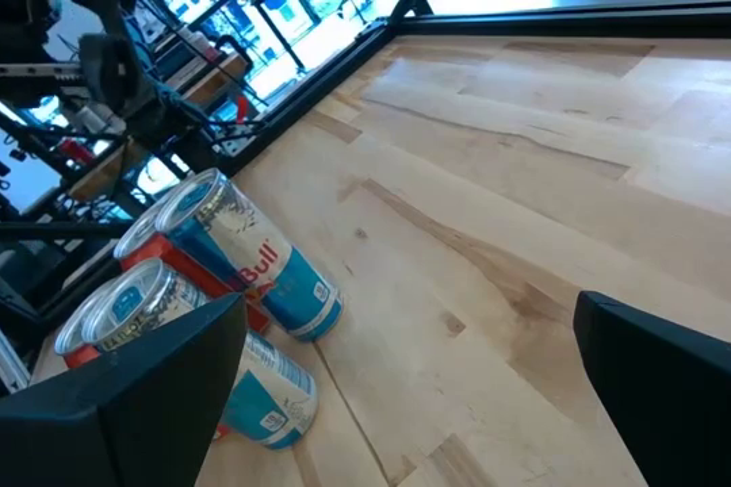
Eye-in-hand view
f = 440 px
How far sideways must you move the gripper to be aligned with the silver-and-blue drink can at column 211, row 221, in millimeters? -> 106 mm to the left.
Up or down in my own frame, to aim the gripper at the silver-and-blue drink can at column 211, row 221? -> Down.
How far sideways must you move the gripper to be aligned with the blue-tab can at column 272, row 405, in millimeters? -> 71 mm to the left.
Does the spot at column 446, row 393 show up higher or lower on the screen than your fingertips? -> Lower.
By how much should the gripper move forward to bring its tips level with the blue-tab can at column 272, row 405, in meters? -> 0.113 m.
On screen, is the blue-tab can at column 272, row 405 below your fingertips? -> Yes.
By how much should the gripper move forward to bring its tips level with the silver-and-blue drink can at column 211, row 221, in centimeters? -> 14.8 cm.
